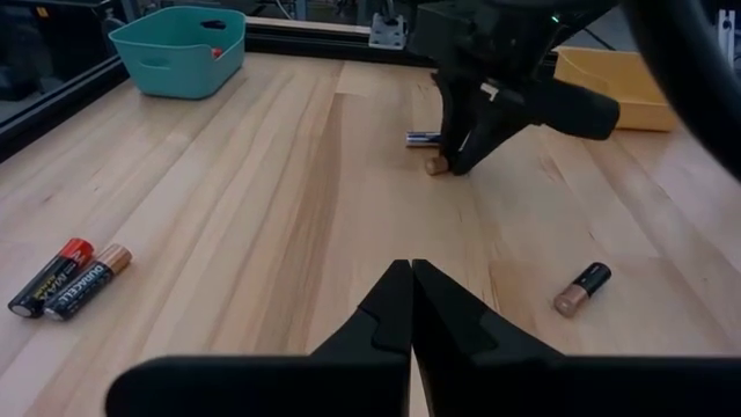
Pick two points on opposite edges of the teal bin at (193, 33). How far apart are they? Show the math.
Physical size ≈ 13.9 cm
Edges: (118, 52), (243, 52)
Size in the image = 243 - 118 = 125 px
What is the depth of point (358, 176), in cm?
32.5
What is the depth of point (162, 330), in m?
0.201
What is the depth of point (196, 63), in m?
0.384
